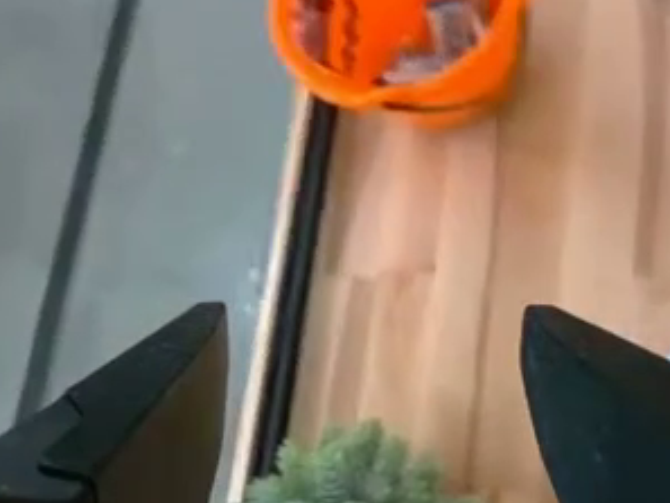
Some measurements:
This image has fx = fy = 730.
[INFO] lens-to-spot at pixel 242,454 distance: 56.1 cm
[INFO] depth of the spot at pixel 177,409: 7.8 cm
[INFO] distance between the spot at pixel 441,7 and the spot at pixel 641,364: 47.5 cm
[INFO] far object the spot at pixel 641,364 vs the spot at pixel 312,465: The spot at pixel 312,465
[INFO] proximity winner the spot at pixel 441,7 vs the spot at pixel 276,125: The spot at pixel 441,7
[INFO] the spot at pixel 50,339 range from camera: 179.3 cm
